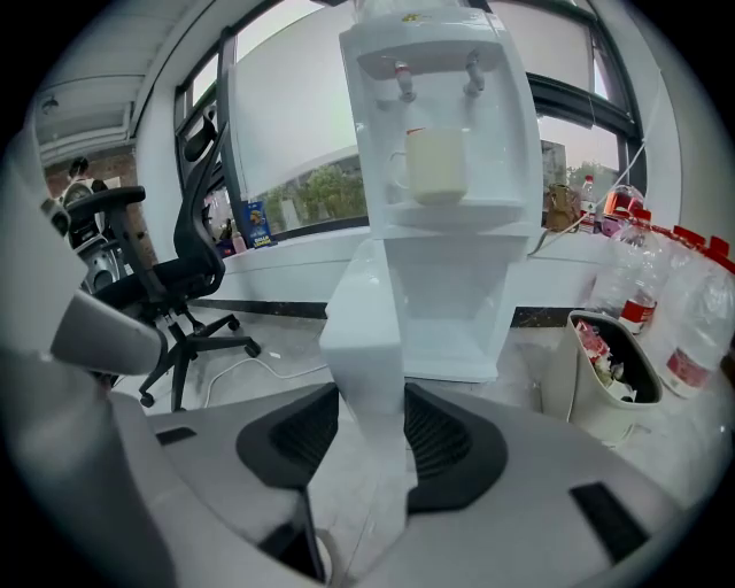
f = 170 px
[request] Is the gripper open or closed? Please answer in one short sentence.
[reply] The gripper is partly open, with a white block-like object visible between its fingers.
[request] Which is closer: the point @ (x=454, y=327), the spot at pixel (x=316, y=168)?
[reply] point @ (x=454, y=327)
[request] What's the range from the camera to the spot at pixel (x=515, y=286) (mm)? Leave out the unit.
[reply] 296
[request] Guess how far the point @ (x=365, y=334) is from the lens. (in mm) Leave out the unit.
[reply] 88
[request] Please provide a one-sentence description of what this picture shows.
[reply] A gripper with black fingers faces a white water dispenser holding a pale mug, in a room with large windows, a black office chair, a waste bin and large clear bottles with red caps.
[request] how far away is the spot at pixel (x=277, y=348) from the camera in this shot
(in mm) Leave out the unit.
[reply] 685
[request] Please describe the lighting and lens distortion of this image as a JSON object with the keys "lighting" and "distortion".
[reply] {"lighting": "bright, with daylight from the windows", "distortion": "strong fisheye curvature with dark corners"}
